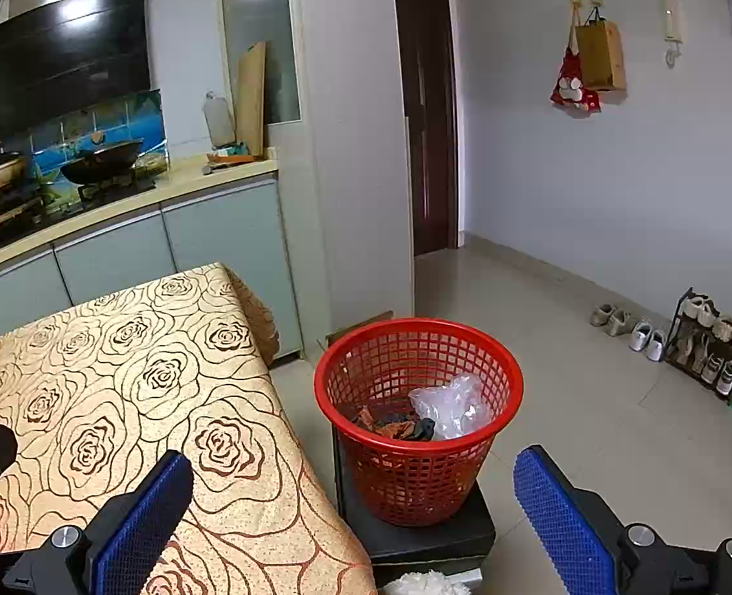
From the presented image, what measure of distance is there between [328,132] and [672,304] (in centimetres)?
165.8

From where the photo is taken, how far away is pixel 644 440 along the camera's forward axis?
101.3 centimetres

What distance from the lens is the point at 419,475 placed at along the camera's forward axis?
13.08 inches

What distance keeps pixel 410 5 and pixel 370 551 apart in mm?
2453

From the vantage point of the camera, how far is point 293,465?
0.280 m

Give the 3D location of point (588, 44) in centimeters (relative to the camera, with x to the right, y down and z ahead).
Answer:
(99.4, -116.8, 131.6)

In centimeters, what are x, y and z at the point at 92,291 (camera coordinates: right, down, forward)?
(-83.1, -4.3, 101.4)

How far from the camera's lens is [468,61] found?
2044 millimetres

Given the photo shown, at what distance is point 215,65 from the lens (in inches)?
56.28

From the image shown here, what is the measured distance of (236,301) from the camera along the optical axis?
54.6 cm

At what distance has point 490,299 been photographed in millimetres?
1909

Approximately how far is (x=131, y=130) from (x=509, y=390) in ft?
5.524

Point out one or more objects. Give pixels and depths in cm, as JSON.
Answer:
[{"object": "dark flat box", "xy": [421, 537], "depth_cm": 39.6}]

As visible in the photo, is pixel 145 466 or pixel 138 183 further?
pixel 138 183

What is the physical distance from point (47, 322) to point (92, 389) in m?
0.316

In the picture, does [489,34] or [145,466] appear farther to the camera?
[489,34]

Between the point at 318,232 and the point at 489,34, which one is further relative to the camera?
the point at 489,34

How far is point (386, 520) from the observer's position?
0.411 m
